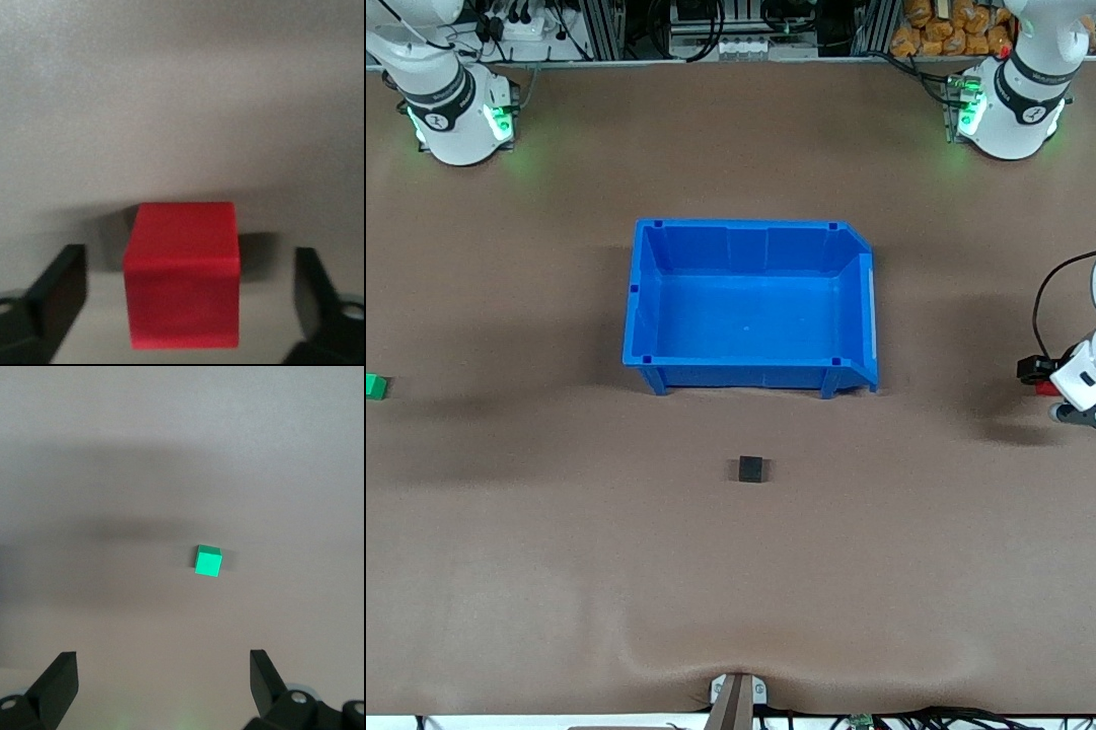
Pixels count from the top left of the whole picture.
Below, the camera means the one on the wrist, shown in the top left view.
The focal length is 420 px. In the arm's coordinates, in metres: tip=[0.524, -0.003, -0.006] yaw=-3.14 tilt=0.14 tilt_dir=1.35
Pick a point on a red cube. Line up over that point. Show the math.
Red cube: pixel (184, 289)
Going straight down, the gripper lands at: (190, 277)
Gap right in the picture ≈ 0.001 m
Gap up in the picture ≈ 0.017 m, after correcting for the viewing angle (in raw pixels, the point is below the landing spot)
Picture right, in the arm's axes = (cos(yaw), sin(yaw)) = (cos(-3.14), sin(-3.14)) = (-1.000, -0.002)
Picture up, in the arm's axes = (-sin(yaw), cos(yaw)) = (0.002, -1.000)
Move = gap right × picture right + gap up × picture up = 0.001 × (-1.000, -0.002) + 0.017 × (0.002, -1.000) = (-0.001, -0.017) m
Goal = tip + move = (0.524, -0.003) + (-0.001, -0.017) = (0.523, -0.020) m
Distance to move = √((-0.001)² + (-0.017)²) = 0.017 m
Lined up before moving (within 0.02 m)? 0.017 < 0.02, so yes
